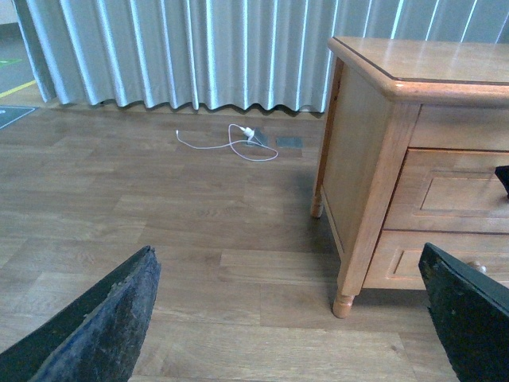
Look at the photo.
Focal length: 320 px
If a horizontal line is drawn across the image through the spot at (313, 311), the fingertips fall above it.
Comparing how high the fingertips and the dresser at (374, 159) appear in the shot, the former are lower.
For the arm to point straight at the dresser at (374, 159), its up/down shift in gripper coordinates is 122 mm down.
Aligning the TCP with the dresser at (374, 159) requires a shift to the right.
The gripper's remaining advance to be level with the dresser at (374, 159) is 354 mm.
